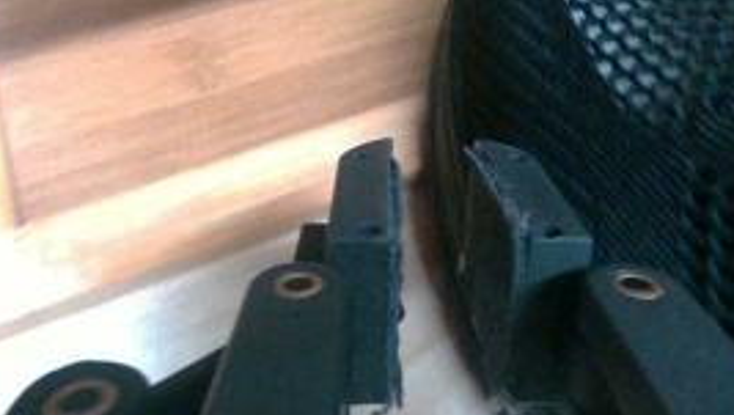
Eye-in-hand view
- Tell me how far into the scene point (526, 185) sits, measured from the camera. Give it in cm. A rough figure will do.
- 9cm
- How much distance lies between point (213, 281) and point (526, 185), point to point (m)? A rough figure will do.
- 0.08m
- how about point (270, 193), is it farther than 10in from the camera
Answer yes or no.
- No
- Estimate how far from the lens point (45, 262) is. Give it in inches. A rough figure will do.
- 5in
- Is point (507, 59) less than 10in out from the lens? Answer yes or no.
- Yes
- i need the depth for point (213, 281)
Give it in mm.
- 142mm
